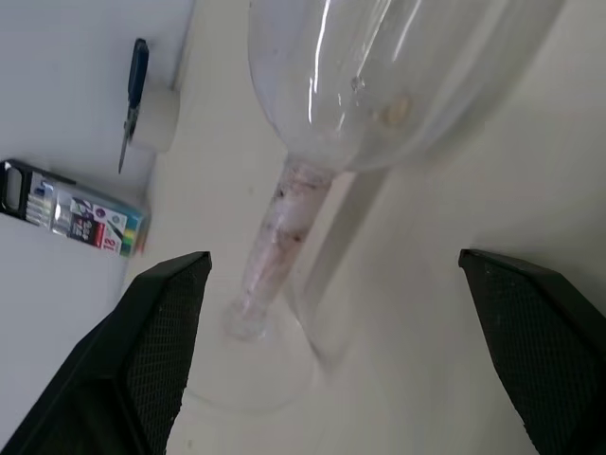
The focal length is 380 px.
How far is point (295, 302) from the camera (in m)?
0.181
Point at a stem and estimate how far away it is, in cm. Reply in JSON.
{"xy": [304, 185], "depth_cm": 12.5}
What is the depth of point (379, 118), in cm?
10.6
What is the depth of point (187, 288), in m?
0.084
